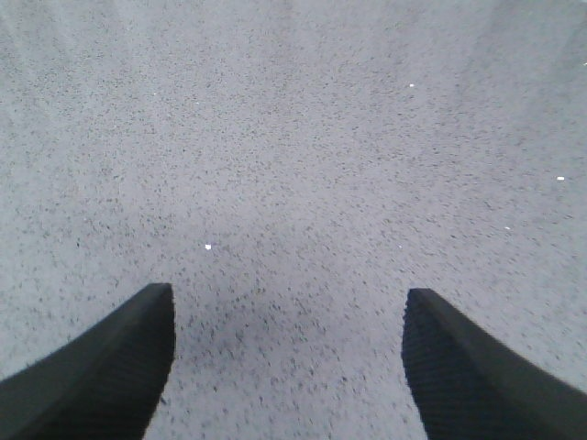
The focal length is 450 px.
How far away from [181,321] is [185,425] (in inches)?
2.70

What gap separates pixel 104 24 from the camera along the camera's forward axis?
0.518m

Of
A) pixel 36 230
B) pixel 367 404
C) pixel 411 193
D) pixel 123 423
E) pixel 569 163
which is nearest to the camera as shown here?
pixel 123 423

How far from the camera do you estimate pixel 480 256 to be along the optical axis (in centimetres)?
36.9

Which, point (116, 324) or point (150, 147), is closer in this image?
point (116, 324)

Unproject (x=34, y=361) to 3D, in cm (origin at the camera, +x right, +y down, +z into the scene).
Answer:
(-17.0, 10.1, 30.2)

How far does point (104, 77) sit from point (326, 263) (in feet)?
0.996

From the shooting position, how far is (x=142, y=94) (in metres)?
0.456

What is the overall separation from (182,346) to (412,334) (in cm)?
23.5

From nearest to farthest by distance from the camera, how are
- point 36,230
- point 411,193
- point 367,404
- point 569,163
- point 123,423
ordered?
point 123,423
point 367,404
point 36,230
point 411,193
point 569,163

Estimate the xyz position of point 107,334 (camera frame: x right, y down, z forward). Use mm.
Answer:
(-34, 24, 86)

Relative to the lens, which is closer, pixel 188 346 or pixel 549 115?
pixel 188 346

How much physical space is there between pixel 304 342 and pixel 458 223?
0.560 ft

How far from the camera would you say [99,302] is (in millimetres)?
328

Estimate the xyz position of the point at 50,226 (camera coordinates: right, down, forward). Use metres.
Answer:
(-0.190, 0.014, 0.362)

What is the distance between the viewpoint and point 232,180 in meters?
0.400

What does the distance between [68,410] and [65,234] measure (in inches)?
12.99

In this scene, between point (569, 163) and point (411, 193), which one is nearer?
point (411, 193)

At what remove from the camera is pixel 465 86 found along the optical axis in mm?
490

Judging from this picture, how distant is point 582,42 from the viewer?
547 millimetres

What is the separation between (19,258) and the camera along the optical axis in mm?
344

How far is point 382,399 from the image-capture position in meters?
0.299

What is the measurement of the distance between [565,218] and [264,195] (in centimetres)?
26.3
